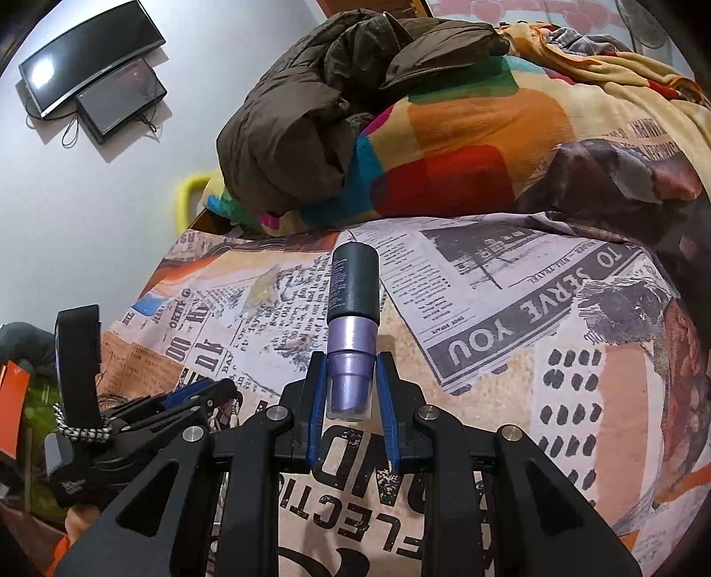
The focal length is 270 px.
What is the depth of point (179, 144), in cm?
100.6
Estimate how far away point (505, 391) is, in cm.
13.2
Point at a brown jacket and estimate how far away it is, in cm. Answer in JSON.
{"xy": [285, 149], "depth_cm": 23.8}
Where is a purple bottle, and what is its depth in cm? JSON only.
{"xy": [354, 295], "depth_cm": 12.6}
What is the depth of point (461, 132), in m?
0.247
